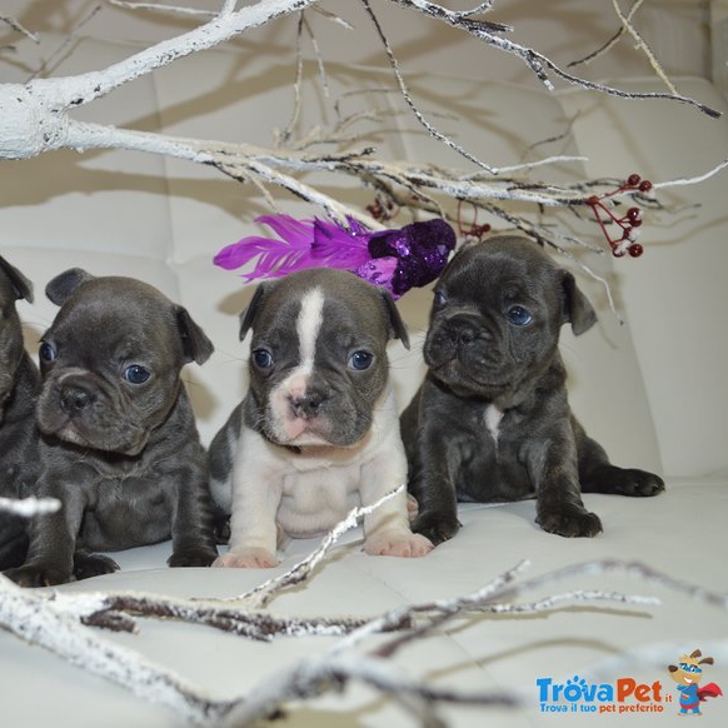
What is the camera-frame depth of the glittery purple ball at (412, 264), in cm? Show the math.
Opposite edges: (357, 272), (455, 246)
True size across the view ≈ 5.9 cm
Size in pixels = √((455 − 357)² + (272 − 246)²) = 101 px
Focal length ≈ 1080 px
Distance = focal length × true size ÷ size in pixels = 1080 × 5.9 ÷ 101 = 63.1 cm
